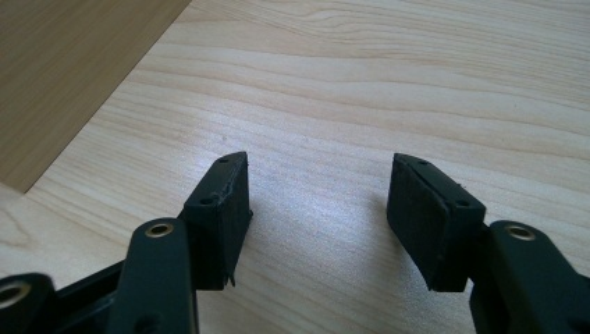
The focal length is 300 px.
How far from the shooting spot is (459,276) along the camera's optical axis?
0.232 ft

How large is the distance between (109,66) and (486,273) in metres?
0.15

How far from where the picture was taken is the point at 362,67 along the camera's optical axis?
146 millimetres

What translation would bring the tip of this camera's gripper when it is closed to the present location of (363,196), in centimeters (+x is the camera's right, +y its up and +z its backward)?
(1.7, -0.5, 0.0)

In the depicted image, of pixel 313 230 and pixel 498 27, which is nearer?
pixel 313 230

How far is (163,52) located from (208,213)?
0.12 meters

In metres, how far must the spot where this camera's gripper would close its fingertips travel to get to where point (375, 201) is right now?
0.02

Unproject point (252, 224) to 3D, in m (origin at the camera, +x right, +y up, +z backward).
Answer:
(-0.015, -0.021, -0.107)

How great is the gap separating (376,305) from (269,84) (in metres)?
0.10

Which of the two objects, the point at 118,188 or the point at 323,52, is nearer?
the point at 118,188

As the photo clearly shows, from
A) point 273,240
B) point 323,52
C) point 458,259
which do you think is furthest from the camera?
point 323,52

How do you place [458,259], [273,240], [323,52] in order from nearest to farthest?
[458,259] → [273,240] → [323,52]

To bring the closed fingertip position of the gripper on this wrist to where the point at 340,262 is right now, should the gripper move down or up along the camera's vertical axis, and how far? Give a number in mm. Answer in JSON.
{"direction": "down", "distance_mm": 25}

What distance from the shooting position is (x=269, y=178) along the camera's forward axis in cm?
11.6

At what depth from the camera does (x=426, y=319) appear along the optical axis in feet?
0.30

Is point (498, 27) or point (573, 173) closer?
point (573, 173)

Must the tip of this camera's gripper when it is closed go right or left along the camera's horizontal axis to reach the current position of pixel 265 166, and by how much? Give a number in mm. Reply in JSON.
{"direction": "left", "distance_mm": 20}

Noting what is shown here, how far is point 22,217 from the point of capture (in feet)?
0.35

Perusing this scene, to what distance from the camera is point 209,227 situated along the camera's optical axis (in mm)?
65

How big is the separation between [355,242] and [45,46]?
0.13 m

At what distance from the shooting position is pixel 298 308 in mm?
94

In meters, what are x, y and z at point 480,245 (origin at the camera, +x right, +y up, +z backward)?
(0.042, -0.018, -0.068)

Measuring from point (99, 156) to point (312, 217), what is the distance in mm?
88

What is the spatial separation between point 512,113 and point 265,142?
0.11 meters

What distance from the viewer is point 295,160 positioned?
0.12 m

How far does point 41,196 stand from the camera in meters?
0.11

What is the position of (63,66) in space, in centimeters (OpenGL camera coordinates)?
(-8.5, 3.7, -11.1)
